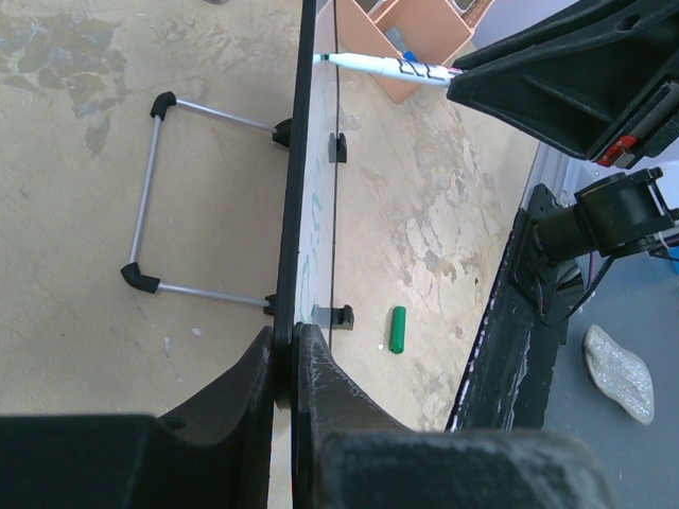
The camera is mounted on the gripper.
Of the two, the spot at (166, 65) and the spot at (229, 484), the one nearest the camera is the spot at (229, 484).
Measured point to point, the spot at (603, 269) and the spot at (229, 484) are 58.1 cm apart.
The distance between the lens and the spot at (434, 198) is 51.6 cm.
The spot at (604, 70) sits 21.9 cm from the camera.
The distance from the camera to the spot at (603, 269) is 53.7 cm.
The distance of the spot at (604, 70) from the spot at (362, 419) is about 21.8 cm.
